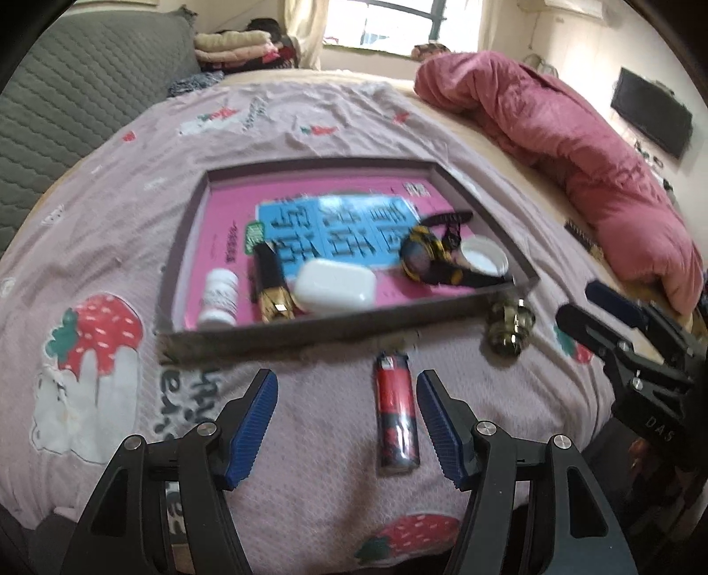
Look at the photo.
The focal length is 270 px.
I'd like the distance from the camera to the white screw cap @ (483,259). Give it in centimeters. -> I'd estimate 24 cm.
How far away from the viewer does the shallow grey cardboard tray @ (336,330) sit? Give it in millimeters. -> The depth is 172 mm.
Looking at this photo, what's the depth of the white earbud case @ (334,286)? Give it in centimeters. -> About 18 cm from the camera.
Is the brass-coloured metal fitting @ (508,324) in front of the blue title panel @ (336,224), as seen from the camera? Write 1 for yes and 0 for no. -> 1
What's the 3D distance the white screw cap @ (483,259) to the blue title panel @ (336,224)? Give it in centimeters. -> Somewhere around 15 cm.
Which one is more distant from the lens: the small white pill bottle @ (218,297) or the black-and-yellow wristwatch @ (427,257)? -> The black-and-yellow wristwatch is more distant.
